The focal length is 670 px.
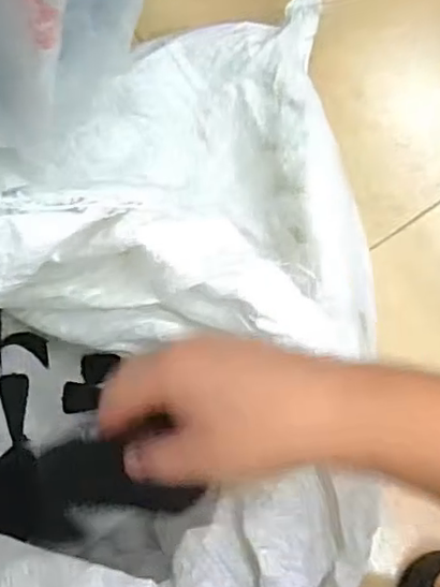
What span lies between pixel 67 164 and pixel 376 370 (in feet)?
1.090

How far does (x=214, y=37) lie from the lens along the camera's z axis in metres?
0.517

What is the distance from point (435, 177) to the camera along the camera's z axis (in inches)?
23.13

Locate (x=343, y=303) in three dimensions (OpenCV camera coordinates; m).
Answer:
(0.086, 0.009, 0.506)

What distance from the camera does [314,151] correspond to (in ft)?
1.678

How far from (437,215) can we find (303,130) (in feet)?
0.505

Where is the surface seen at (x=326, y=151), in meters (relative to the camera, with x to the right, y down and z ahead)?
(0.073, -0.101, 0.520)

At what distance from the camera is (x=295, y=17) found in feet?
1.713

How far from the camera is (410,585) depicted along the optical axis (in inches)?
20.90

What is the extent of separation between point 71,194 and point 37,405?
0.655ft

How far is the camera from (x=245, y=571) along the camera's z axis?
0.386 meters

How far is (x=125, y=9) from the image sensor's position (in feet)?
1.308

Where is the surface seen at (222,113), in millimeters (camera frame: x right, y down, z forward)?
(-1, -133, 525)

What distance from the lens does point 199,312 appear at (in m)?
0.413

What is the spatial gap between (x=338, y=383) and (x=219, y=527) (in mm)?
152

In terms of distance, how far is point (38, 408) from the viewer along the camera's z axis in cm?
50.2

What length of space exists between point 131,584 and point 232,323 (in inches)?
6.39

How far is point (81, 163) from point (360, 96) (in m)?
0.243
